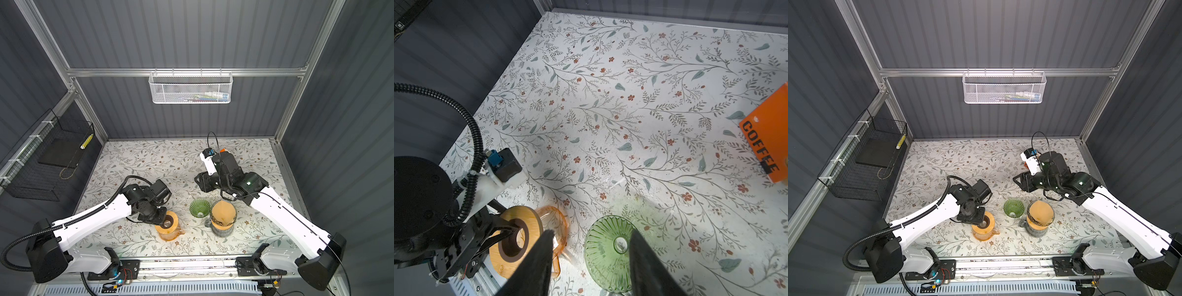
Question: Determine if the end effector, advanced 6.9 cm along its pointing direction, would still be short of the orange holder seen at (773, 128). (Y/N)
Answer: Y

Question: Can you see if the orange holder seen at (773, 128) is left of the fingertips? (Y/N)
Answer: N

